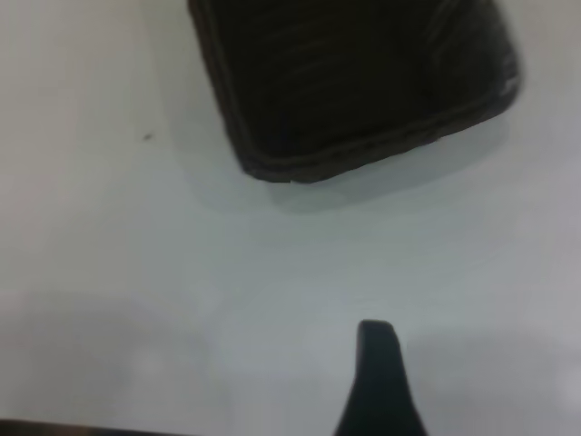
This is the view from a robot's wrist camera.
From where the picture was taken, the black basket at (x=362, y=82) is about 49 centimeters away.
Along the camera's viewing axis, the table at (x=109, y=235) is 52 centimeters out.
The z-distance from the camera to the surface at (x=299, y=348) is 46 centimeters.
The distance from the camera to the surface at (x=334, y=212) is 49 centimeters.
